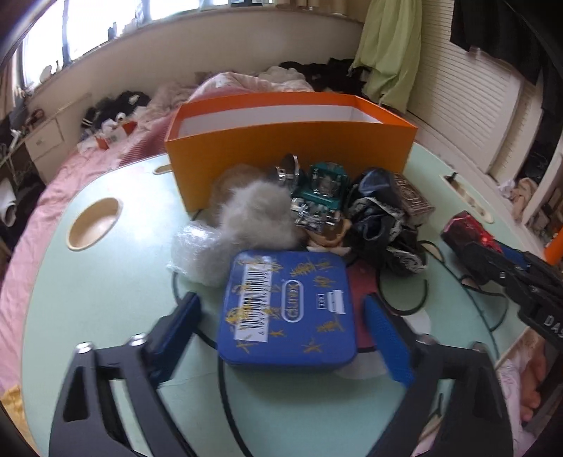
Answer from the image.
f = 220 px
Please tell me the depth of the pale green table at (105, 299) as seen from the camera. Use metres. Answer in a sentence.
The depth of the pale green table at (105, 299) is 0.112 m.

Is point (307, 209) nearer to the point the photo was taken from than point (330, 335)?
No

Is point (136, 221) set back farther from the camera than the blue tin at (287, 309)?
Yes

From the camera's point of view, which is nearer: point (192, 121) or point (385, 250)? Answer in a sentence.
In this photo, of point (192, 121) and point (385, 250), the one closer to the camera is point (385, 250).

Estimate, in the real 3D scene, the distance from the pale green table at (105, 299) to point (307, 209). Use metres. Answer in a sentence.
Measured point to point, the pale green table at (105, 299) and point (307, 209) are 0.154 m apart.

Can you estimate how far the blue tin at (287, 309) is from point (136, 221)? Use metres. Answer in a sentence.
The actual distance between point (136, 221) and the blue tin at (287, 309) is close to 0.152 m.

Please tell me the depth of point (180, 173) as seen from the camera. Use metres. Answer in a sentence.
The camera is separated from point (180, 173) by 0.149 m.

Estimate the camera's range to point (171, 219). Use metres. Answer in a sentence.
Point (171, 219) appears at a camera distance of 0.172 m.

